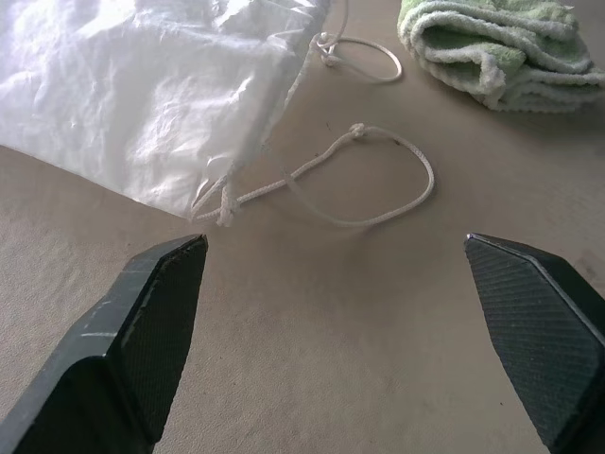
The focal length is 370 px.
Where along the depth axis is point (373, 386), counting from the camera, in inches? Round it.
6
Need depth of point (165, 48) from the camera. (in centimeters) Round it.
14
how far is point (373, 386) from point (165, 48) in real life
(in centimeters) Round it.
16
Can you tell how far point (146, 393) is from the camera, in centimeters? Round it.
6
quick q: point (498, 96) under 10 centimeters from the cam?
No
